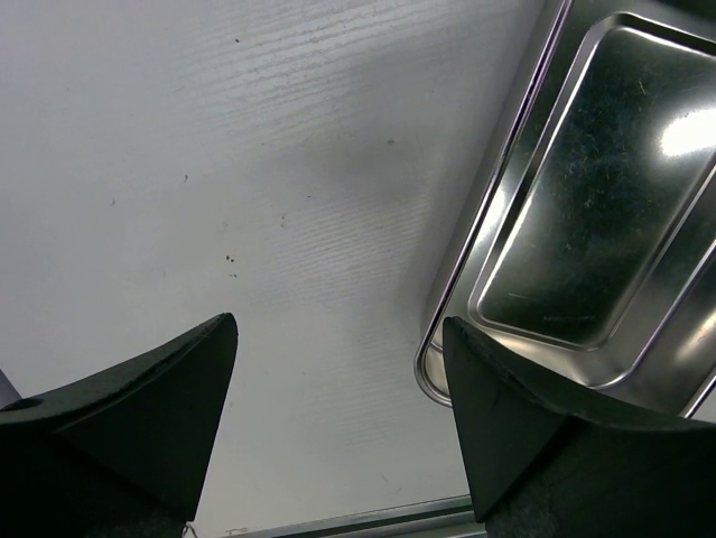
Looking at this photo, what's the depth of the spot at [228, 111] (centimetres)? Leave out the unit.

22.2

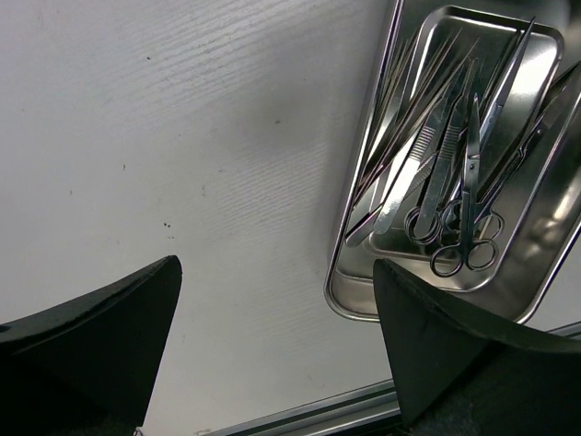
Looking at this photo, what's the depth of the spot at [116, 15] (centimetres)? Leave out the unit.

21.3

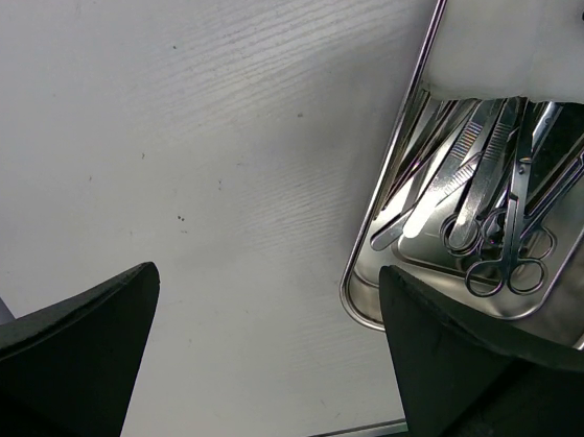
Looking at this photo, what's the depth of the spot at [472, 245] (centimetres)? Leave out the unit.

27.6

